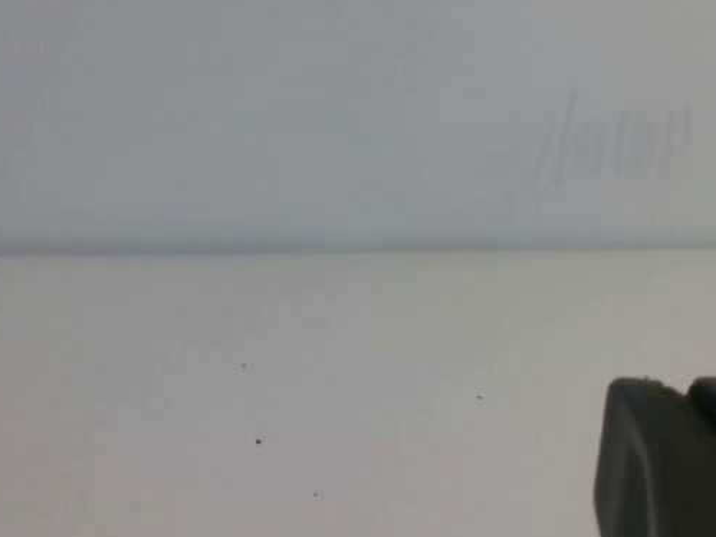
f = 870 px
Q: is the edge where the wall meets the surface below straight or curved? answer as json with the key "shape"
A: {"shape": "straight"}
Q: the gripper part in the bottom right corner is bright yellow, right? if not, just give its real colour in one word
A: black
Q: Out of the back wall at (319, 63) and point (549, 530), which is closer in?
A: point (549, 530)
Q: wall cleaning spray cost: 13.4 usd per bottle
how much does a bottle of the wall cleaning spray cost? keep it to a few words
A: 13.4 usd per bottle
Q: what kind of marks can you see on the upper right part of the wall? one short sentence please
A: there are some faint, mostly upright grey streaks there.
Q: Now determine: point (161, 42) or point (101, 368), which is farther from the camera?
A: point (161, 42)
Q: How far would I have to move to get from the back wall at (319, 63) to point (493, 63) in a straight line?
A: 12.8 centimeters
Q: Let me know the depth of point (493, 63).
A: 64.1 centimeters
